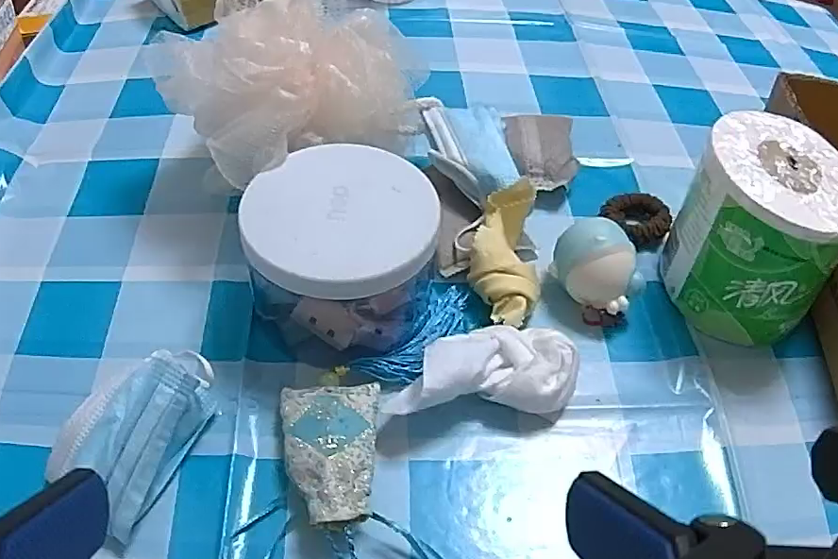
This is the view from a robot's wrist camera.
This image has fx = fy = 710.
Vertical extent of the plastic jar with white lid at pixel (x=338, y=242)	70 millimetres.
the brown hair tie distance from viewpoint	425 millimetres.
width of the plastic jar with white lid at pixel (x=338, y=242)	88 millimetres.
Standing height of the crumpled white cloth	36 millimetres.
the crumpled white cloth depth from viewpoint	326 millimetres.
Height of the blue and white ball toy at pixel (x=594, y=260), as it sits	43 millimetres.
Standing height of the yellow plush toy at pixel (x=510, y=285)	42 millimetres.
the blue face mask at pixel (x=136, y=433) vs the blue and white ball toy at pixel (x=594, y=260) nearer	The blue face mask.
